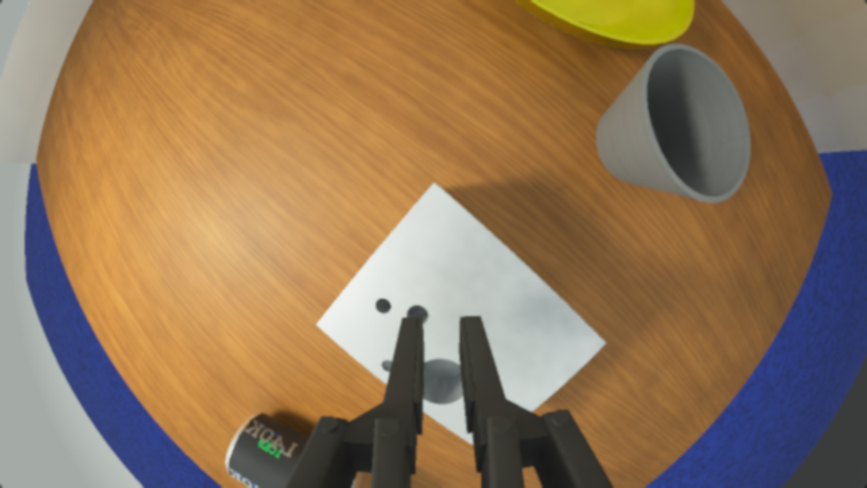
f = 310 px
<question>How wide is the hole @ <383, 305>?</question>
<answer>0.8 centimetres</answer>
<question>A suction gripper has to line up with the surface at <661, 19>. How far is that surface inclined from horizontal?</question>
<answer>45°</answer>
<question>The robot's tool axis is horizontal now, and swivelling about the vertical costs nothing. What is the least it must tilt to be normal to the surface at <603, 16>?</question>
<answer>90°</answer>
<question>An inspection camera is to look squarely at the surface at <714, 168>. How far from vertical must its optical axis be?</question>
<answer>81°</answer>
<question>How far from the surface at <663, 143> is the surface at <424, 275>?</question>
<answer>19.2 centimetres</answer>
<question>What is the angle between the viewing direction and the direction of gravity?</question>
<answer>9°</answer>
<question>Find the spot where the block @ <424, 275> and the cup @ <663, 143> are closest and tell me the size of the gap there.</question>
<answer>7.8 centimetres</answer>
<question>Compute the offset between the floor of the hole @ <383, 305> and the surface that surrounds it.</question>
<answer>1.6 centimetres</answer>
